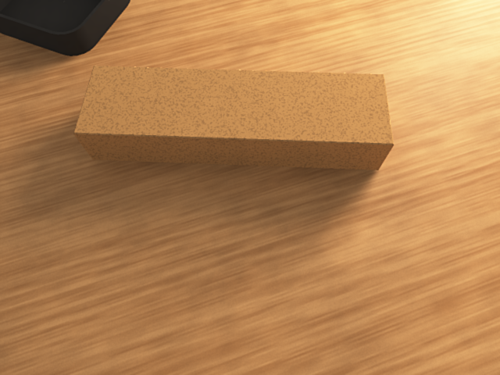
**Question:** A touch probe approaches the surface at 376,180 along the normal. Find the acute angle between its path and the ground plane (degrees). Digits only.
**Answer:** 90

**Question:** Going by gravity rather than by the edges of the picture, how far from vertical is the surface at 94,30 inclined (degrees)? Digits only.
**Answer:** 0

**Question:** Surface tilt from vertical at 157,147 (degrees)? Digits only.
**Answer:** 0

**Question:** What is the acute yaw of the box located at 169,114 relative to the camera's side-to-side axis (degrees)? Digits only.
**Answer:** 3

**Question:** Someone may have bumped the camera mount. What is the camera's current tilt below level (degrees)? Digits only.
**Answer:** 64

